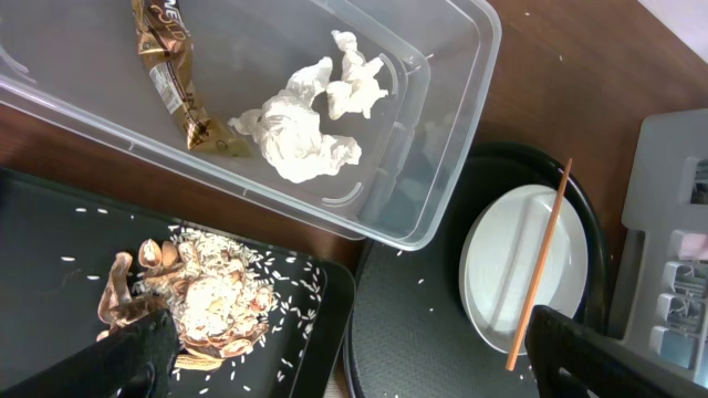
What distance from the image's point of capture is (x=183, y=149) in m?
0.266

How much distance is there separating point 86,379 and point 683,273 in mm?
575

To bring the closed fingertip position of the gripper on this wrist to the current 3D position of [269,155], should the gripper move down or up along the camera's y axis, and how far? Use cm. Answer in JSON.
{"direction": "up", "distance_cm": 6.7}

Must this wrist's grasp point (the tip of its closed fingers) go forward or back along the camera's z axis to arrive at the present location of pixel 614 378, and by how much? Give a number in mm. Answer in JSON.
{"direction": "back", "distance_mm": 31}

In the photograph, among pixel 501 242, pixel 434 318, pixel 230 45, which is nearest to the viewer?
pixel 230 45

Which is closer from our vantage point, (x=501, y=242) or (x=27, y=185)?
(x=27, y=185)

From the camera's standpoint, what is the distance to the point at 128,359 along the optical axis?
75 mm

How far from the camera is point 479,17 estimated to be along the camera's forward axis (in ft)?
0.847

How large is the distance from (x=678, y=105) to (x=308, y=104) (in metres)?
0.608

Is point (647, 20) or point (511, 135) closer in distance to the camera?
point (511, 135)

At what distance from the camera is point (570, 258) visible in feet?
1.427

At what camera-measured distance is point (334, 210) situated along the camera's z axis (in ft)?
1.034

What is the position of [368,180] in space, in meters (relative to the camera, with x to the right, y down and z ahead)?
(0.013, -0.018, 0.329)

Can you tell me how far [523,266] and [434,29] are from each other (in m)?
0.281

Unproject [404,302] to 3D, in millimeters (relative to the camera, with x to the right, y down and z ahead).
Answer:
(49, 100, 352)

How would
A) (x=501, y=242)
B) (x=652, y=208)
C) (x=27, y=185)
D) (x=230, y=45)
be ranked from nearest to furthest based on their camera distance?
(x=27, y=185) < (x=230, y=45) < (x=501, y=242) < (x=652, y=208)

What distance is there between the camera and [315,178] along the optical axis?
1.004 ft

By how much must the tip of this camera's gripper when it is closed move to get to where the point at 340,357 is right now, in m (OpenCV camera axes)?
(-0.012, 0.113, 0.237)

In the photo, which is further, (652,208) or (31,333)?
(652,208)

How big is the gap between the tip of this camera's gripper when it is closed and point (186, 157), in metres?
0.132

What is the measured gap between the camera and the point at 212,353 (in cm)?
27.2

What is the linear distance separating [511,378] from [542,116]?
0.312 metres

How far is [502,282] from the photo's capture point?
401 mm

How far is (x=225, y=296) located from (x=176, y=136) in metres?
0.127

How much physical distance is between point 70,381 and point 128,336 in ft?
0.051

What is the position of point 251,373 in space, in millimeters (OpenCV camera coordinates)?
(-85, 143, 295)

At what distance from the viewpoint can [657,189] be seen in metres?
0.469
